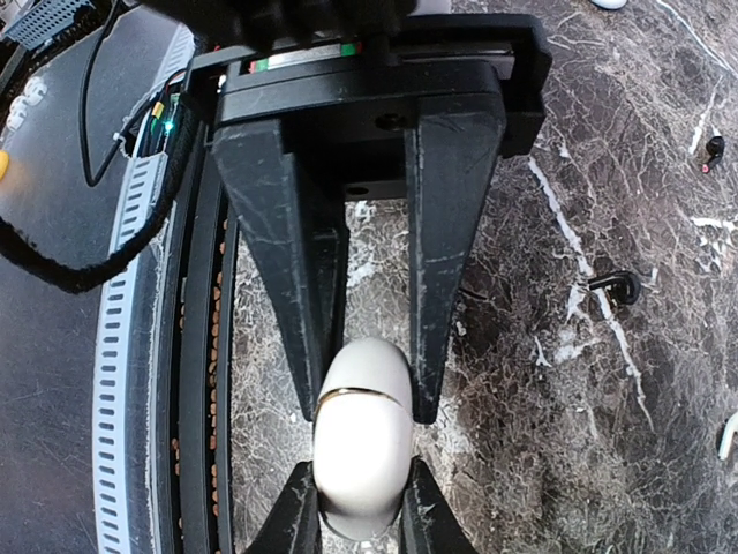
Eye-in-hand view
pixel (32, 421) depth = 25 centimeters
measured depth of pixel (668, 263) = 18 centimeters
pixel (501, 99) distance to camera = 8 centimeters
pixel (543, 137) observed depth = 23 centimeters
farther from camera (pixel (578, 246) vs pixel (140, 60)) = pixel (140, 60)
